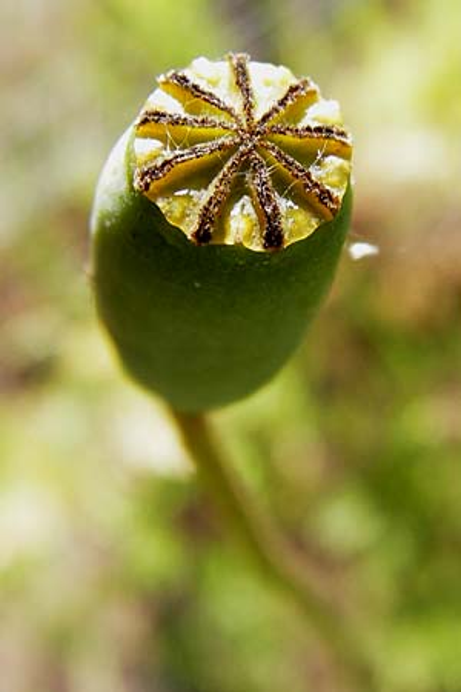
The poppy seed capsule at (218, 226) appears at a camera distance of 0.067m.
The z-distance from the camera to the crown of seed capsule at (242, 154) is 0.068m.
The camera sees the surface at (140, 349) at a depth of 0.077m.
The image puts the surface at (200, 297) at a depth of 0.070m.
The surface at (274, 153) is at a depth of 0.069m.
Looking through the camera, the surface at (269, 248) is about 0.067m away.
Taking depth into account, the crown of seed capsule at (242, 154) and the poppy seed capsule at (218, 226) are 0.004m apart.
